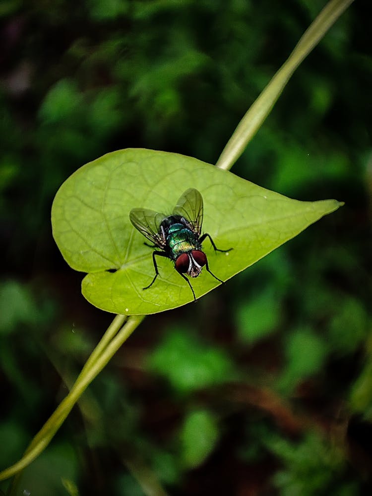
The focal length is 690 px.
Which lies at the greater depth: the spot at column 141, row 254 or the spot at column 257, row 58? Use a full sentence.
Of the spot at column 141, row 254 and the spot at column 257, row 58, the one farther from the camera is the spot at column 257, row 58.
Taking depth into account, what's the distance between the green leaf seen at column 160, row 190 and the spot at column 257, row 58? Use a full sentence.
The green leaf seen at column 160, row 190 and the spot at column 257, row 58 are 0.057 m apart.
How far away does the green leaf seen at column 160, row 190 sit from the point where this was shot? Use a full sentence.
From the viewpoint of this photo, the green leaf seen at column 160, row 190 is 0.070 m away.
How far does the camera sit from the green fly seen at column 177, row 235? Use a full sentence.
The green fly seen at column 177, row 235 appears at a camera distance of 0.083 m.
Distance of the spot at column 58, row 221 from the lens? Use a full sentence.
The estimated depth of the spot at column 58, row 221 from the camera is 0.071 m.
